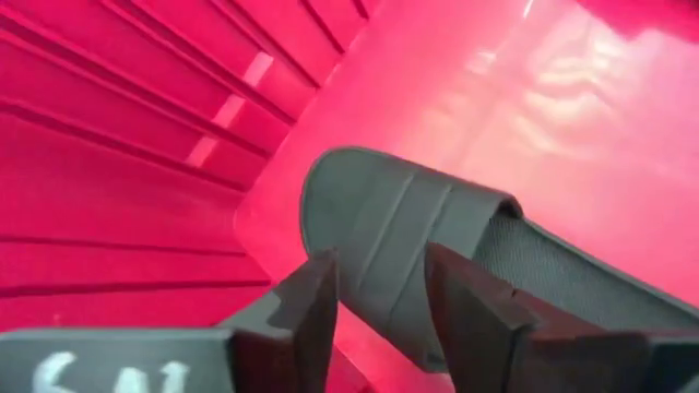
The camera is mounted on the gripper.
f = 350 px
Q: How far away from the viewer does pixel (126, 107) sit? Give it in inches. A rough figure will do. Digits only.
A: 7
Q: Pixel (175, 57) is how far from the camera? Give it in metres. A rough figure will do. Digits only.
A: 0.18
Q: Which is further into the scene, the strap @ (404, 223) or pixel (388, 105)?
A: pixel (388, 105)
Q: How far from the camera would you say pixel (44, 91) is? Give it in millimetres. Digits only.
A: 148
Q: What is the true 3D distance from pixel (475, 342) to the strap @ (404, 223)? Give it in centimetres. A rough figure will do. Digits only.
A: 11
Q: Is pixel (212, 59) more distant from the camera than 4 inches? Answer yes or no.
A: Yes
